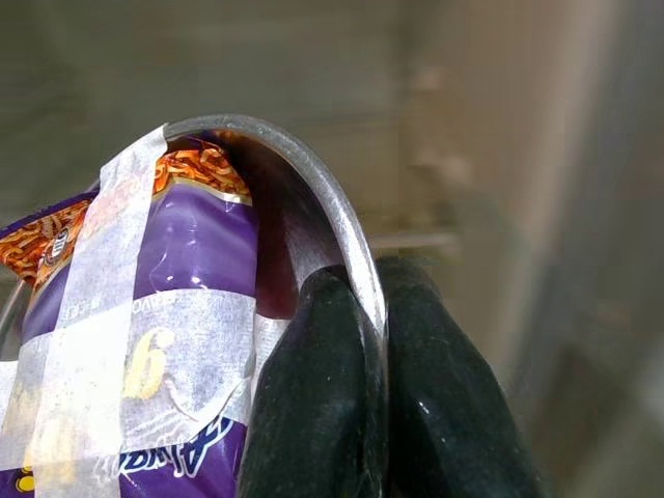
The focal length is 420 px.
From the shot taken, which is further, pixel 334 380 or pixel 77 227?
pixel 77 227

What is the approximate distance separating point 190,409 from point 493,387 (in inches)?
2.48

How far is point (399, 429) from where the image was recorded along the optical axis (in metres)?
0.06

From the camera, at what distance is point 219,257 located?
10.8 centimetres

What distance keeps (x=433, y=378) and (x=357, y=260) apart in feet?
0.09

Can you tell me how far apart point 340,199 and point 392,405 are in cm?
4.3

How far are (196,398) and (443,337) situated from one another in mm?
57

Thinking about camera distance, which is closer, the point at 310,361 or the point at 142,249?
the point at 310,361

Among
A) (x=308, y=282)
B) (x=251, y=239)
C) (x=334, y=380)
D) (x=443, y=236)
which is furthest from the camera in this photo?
(x=443, y=236)

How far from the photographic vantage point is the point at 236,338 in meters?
0.10

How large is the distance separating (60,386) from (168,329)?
3.5 centimetres

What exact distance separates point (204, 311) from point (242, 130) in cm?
5.3

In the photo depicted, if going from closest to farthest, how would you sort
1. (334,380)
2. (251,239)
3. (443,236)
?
(334,380) < (251,239) < (443,236)

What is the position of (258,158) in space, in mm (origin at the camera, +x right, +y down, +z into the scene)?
(-23, -26, 126)

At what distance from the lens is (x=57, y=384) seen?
0.349 ft

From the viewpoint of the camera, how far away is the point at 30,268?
0.478 ft

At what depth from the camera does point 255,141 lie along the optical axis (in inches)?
4.74

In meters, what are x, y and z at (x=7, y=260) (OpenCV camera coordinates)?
(-0.114, 0.006, 0.145)

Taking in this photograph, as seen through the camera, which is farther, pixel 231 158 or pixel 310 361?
pixel 231 158

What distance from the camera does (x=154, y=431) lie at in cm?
8.9

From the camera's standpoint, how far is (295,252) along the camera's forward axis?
0.413 ft

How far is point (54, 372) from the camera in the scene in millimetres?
109

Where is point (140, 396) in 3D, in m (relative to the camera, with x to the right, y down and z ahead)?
(-0.044, 0.034, 0.094)
